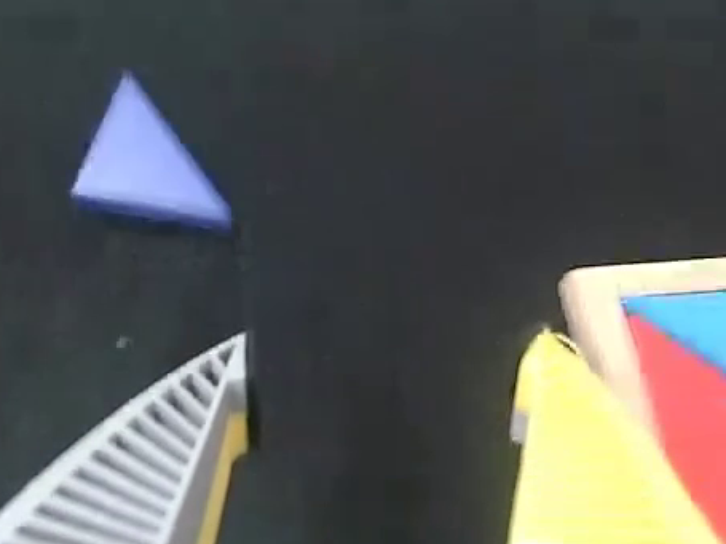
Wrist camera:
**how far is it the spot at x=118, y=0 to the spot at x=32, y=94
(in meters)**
0.051

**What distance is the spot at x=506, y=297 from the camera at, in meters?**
0.197

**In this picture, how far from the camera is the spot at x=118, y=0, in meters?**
0.253

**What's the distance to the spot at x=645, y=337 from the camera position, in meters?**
0.186

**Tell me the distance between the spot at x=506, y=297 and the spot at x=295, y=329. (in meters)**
0.057

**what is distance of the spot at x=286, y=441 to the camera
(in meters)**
0.175

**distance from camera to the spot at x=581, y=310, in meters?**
0.189

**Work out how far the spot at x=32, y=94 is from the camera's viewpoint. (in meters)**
0.228

